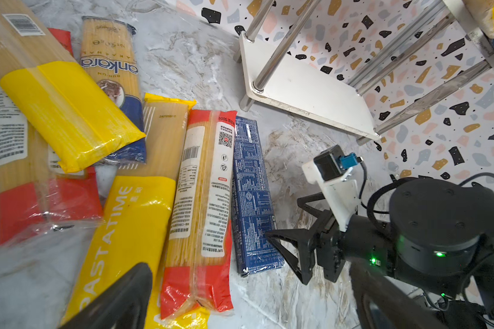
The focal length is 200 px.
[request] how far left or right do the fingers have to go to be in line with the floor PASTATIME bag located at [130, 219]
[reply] 142 mm left
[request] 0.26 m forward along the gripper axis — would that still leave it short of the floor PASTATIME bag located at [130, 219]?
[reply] no
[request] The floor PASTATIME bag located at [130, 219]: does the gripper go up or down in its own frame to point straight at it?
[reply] down
